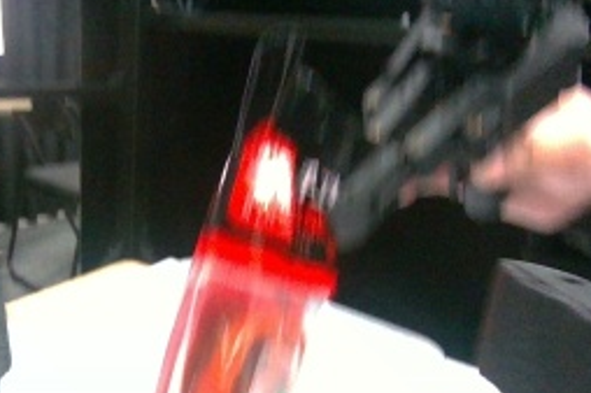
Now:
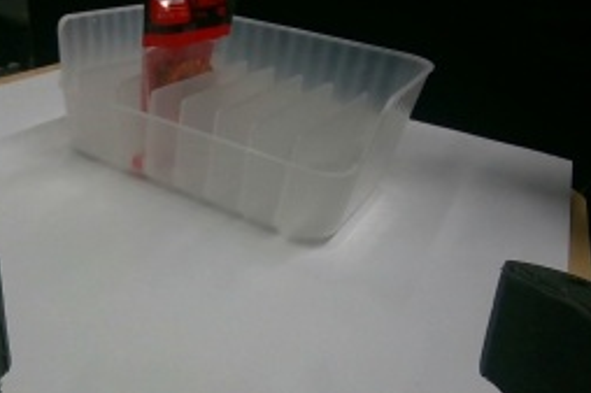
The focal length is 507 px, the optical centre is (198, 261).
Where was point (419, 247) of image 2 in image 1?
out of view
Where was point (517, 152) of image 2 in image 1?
out of view
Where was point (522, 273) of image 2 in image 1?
on the gripper
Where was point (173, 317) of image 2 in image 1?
out of view
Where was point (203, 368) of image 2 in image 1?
out of view
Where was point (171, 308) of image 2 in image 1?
out of view
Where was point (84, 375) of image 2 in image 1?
out of view
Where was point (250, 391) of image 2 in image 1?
out of view
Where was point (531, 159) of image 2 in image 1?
out of view
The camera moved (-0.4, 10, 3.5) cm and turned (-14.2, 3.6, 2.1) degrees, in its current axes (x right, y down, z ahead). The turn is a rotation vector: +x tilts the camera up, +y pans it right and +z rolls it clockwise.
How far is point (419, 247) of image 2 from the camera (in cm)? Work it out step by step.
Match in image 1: out of view, so can't triangulate
Estimated depth ≈ 32.0 cm
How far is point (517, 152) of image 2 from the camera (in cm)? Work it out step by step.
Match in image 1: out of view, so can't triangulate
Estimated depth ≈ 47.3 cm
